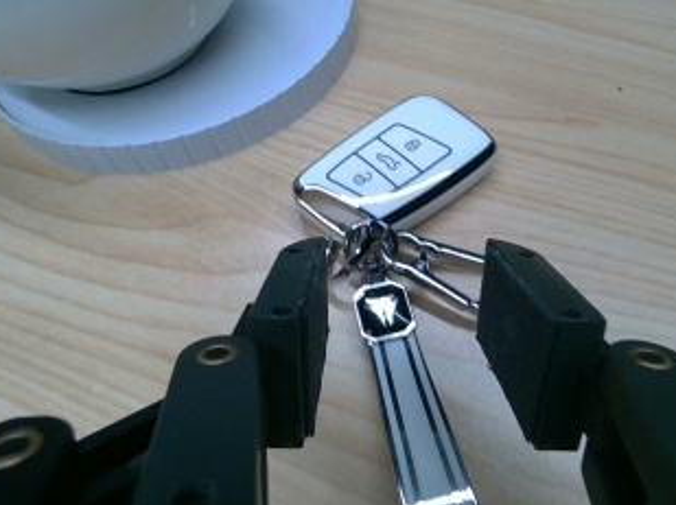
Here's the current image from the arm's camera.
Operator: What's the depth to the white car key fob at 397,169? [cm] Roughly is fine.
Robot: ~16 cm
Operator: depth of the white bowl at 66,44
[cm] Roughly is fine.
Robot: ~15 cm
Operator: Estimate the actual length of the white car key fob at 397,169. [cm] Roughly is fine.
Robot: ~6 cm
